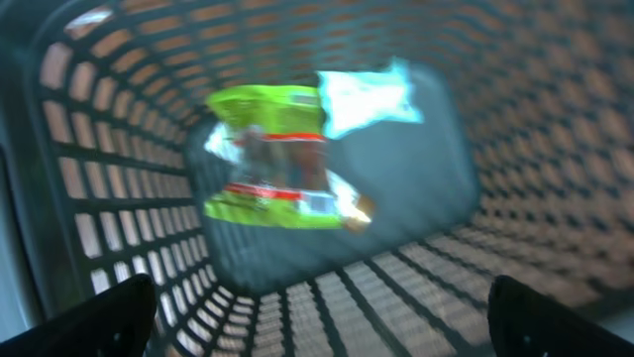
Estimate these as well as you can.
Left or right of the gripper: the basket near 496,184? Answer: right
how far in front of the tool tip is the basket near 496,184, along the approach
[centimeters] Just the number. Answer: 28
